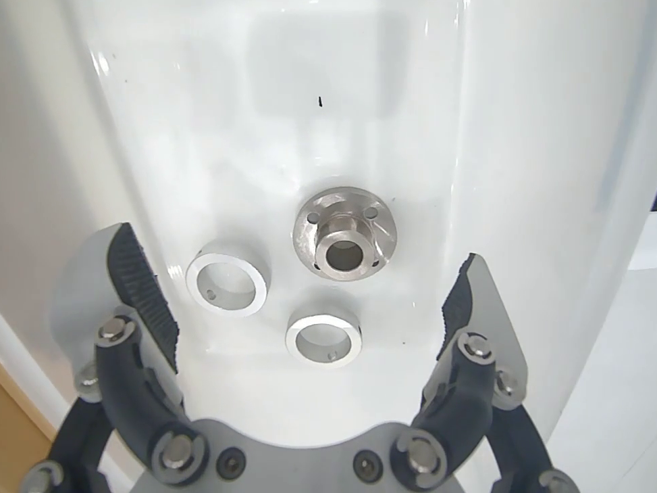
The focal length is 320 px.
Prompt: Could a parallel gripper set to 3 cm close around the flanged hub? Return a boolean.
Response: False

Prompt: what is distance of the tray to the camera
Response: 15.3 cm.

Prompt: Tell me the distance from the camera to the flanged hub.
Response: 16.6 cm.

